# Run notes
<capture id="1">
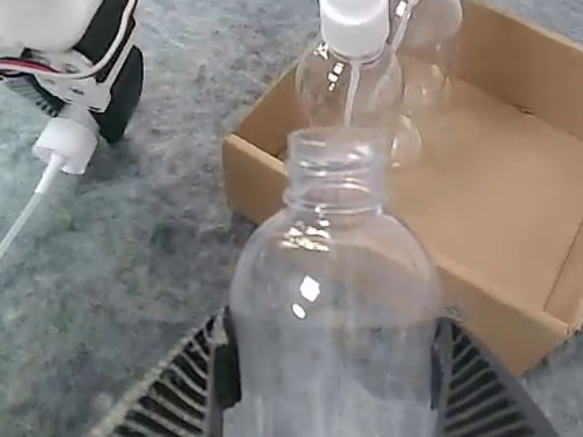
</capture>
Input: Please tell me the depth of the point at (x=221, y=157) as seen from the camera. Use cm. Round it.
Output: Approximately 31 centimetres
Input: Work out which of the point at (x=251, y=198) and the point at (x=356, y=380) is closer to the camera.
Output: The point at (x=356, y=380)
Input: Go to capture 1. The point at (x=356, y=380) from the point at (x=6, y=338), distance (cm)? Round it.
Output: Approximately 19 centimetres
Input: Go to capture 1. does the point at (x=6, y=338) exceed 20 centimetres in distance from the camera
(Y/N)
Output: Y
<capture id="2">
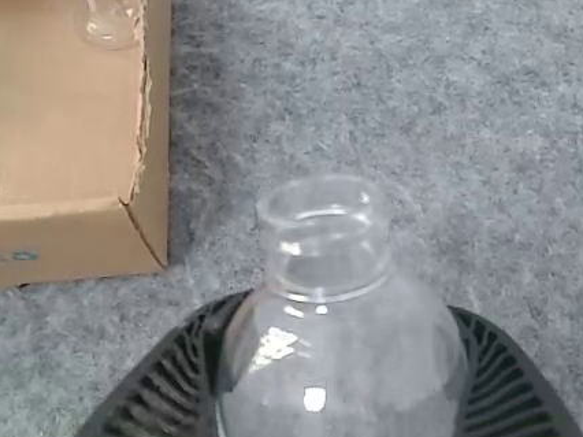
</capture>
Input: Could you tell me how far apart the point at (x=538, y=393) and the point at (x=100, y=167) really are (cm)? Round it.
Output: Approximately 20 centimetres
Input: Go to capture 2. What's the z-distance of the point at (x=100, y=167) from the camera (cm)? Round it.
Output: Approximately 25 centimetres
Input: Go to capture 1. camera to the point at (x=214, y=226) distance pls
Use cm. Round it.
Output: Approximately 29 centimetres
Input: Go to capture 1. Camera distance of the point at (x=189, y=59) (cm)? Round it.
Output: Approximately 35 centimetres
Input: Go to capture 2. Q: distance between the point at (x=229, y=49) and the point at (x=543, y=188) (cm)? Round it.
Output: Approximately 15 centimetres
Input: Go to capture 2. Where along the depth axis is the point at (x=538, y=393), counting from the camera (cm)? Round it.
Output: Approximately 10 centimetres
